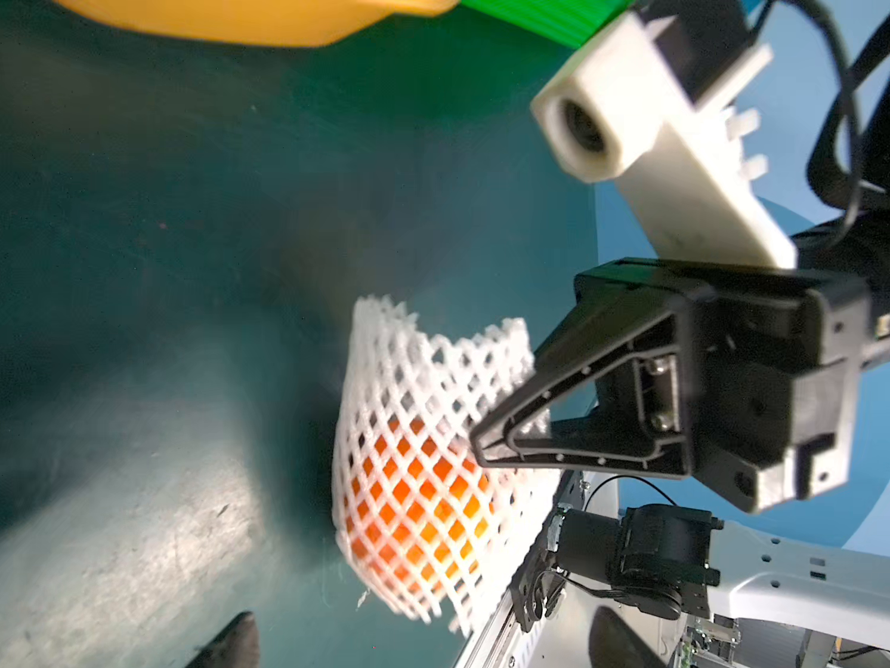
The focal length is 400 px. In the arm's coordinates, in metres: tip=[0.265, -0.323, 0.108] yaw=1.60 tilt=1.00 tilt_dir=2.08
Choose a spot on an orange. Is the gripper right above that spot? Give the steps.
Orange: pixel (454, 541)
Going straight down, the gripper lands at: (225, 514)
Offset right in the picture ~ 0.054 m
Offset up in the picture ~ -0.012 m
Picture right, in the arm's axes = (cos(yaw), sin(yaw)) = (cos(1.60), sin(1.60)) = (-0.029, 1.000)
Picture up, in the arm's axes = (-sin(yaw), cos(yaw)) = (-1.000, -0.029)
Move = offset right * picture right + offset up * picture up = 0.054 * (-0.029, 1.000) + (-0.012) * (-1.000, -0.029) = (0.010, 0.054) m
Goal = tip + move = (0.265, -0.323) + (0.010, 0.054) = (0.275, -0.269) m
Distance to move = sqrt(0.010**2 + 0.054**2) = 0.055 m
Lined up (within 0.02 m)? 0.055 >= 0.02, so no
